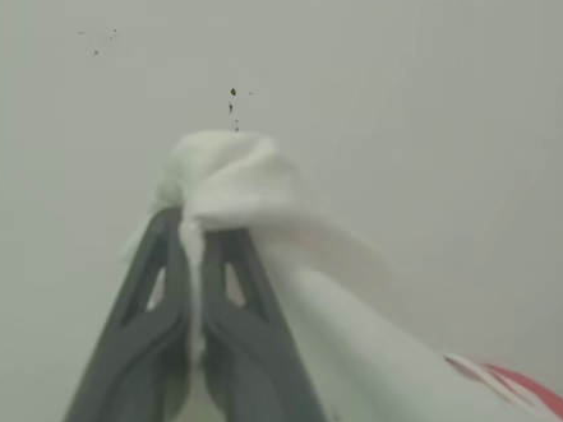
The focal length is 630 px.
The point at <23, 21> appears at a camera distance of 14.6 inches.
The picture puts the point at <501, 239> at a depth of 17.1 inches.
Taking depth into account, the point at <23, 21> and the point at <88, 21> are 1.6 inches apart.
Given the point at <42, 115> and the point at <465, 180>, the farther one from the lens is the point at <465, 180>.
Seen from the camera, the point at <437, 68> lies at a depth of 16.8 inches.
The distance between the camera and the point at <323, 165> comes out to 16.1 inches.
